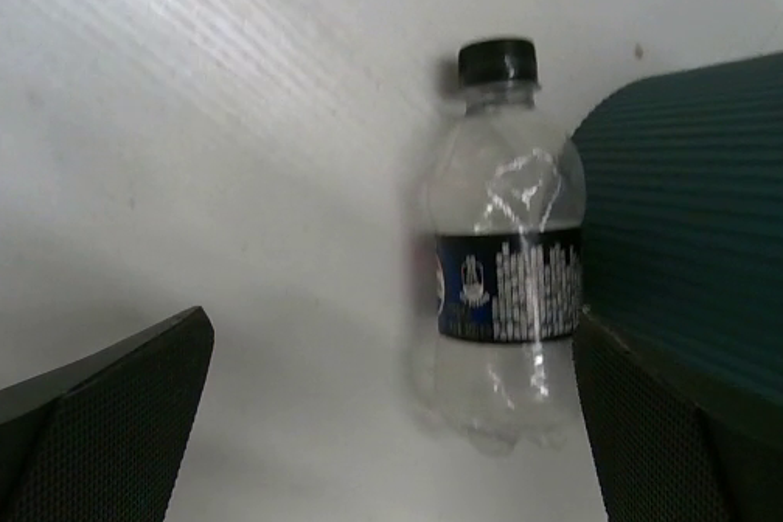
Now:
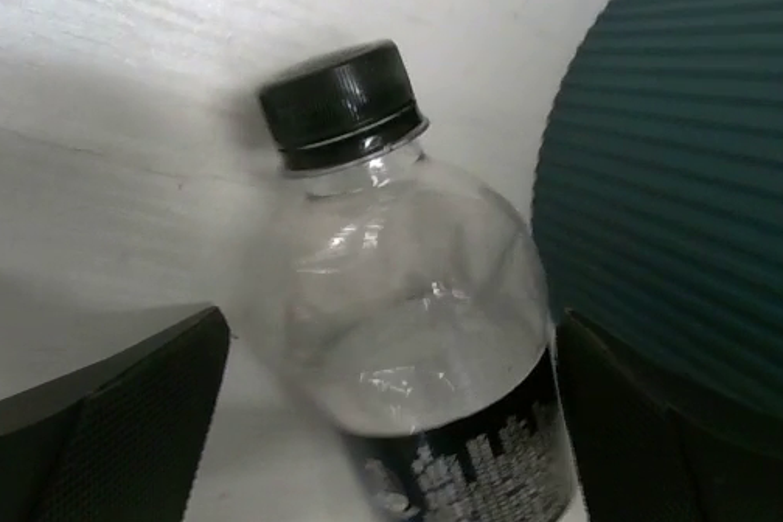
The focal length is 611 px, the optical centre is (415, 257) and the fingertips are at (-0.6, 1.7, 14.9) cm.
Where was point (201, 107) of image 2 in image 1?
[409, 58]
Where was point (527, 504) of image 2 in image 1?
[555, 311]
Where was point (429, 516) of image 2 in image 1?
[495, 301]
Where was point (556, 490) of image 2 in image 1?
[573, 314]
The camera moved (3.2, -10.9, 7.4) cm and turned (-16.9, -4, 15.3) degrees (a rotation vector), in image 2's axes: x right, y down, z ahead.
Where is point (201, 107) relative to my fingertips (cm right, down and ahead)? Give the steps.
Match in image 1: (409, 58)
Lens distortion: small
With the camera's turn undone = (409, 58) rotated by (16.9, 4, -15.3) degrees = (367, -162)
Parallax in y = -162 - 107 = -269 px
Pixels from centre = -162 - 257 = -419 px
Depth = (focal length * move down - pixels from centre * move ahead) / parallax = (611 * (-10.9) - (-419) * 7.4) / (-269) = (-6659.9 - (-3100.6)) / (-269) = -3559.3 / (-269) = 13.2 cm
Right of the camera = (x - centre x) * depth / focal length = (201 - 415) * 13.2 / 611 = -4.6 cm
Down from the camera = (y - centre y) * depth / focal length = (107 - 257) * 13.2 / 611 = -3.2 cm
From the fingertips = (right, down, depth) - fingertips = (-4.6, -3.2, 13.2) - (-0.6, 1.7, 14.9) = (-4.0, -4.9, -1.7) cm
If I closed now, would that point be between the fingertips? no
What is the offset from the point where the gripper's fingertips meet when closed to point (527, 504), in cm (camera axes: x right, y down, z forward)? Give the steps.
Match in image 1: (555, 311)
Lens distortion: small
With the camera's turn undone = (555, 311) rotated by (16.9, 4, -15.3) degrees = (590, 83)
Parallax in y = 83 - 504 = -421 px
Pixels from centre = 83 - 257 = -174 px
Depth = (focal length * move down - pixels from centre * move ahead) / parallax = (611 * (-10.9) - (-174) * 7.4) / (-421) = (-6659.9 - (-1287.6)) / (-421) = -5372.3 / (-421) = 12.8 cm
Right of the camera = (x - centre x) * depth / focal length = (527 - 415) * 12.8 / 611 = 2.3 cm
Down from the camera = (y - centre y) * depth / focal length = (504 - 257) * 12.8 / 611 = 5.2 cm
From the fingertips = (right, down, depth) - fingertips = (2.3, 5.2, 12.8) - (-0.6, 1.7, 14.9) = (2.9, 3.5, -2.1) cm
If I closed now, would that point be between the fingertips? maybe
